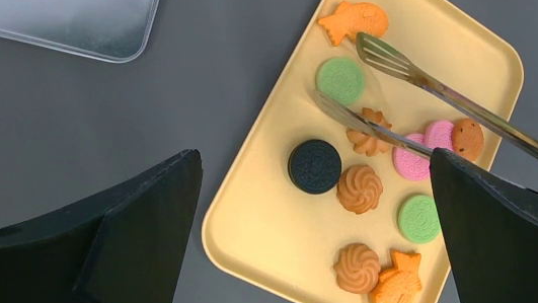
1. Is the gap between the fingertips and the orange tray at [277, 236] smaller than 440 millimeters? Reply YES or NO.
YES.
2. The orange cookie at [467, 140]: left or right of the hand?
To bring the tool in line with the orange cookie at [467, 140], nudge it right.
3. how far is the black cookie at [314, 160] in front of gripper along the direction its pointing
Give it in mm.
The approach depth from the fingertips to the black cookie at [314, 160] is about 98 millimeters.
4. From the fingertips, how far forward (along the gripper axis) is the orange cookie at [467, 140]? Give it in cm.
The remaining forward travel before the fingers are even with the orange cookie at [467, 140] is 13.7 centimeters.
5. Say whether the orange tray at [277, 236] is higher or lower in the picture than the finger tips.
In the picture, the orange tray at [277, 236] appears lower than the finger tips.
